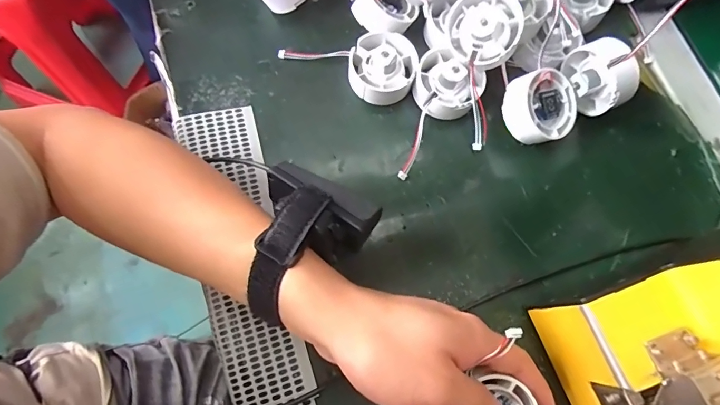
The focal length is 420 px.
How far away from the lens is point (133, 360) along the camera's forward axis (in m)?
0.430

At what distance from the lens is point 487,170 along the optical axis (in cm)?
32.5

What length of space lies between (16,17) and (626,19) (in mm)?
946

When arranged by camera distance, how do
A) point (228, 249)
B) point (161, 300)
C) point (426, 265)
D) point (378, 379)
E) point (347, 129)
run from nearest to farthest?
point (378, 379) < point (228, 249) < point (426, 265) < point (347, 129) < point (161, 300)

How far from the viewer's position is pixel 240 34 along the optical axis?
1.184 feet

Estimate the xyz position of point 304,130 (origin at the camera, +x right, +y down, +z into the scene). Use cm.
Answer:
(-4.4, -5.8, 33.5)

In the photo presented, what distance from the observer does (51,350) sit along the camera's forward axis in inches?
16.78

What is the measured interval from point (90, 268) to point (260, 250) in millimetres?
1028

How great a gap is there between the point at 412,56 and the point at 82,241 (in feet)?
3.582

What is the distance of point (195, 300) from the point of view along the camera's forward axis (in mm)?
1048

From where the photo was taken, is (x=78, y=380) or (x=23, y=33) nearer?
(x=78, y=380)

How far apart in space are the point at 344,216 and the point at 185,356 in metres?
0.324

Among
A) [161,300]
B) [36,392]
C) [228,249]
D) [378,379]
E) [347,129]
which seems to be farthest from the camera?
[161,300]

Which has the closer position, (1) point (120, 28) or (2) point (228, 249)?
(2) point (228, 249)

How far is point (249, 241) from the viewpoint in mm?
232

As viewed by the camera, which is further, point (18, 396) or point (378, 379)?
point (18, 396)

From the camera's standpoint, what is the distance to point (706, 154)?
1.095 feet

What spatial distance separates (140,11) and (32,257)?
0.717 m

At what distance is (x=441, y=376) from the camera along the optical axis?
0.203 m

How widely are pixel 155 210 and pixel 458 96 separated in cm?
23.6

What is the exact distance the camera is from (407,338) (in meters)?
0.208

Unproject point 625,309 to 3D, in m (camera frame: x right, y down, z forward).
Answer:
(0.142, 0.057, 0.223)

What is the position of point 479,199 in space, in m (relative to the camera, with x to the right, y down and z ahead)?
(0.092, -0.003, 0.317)
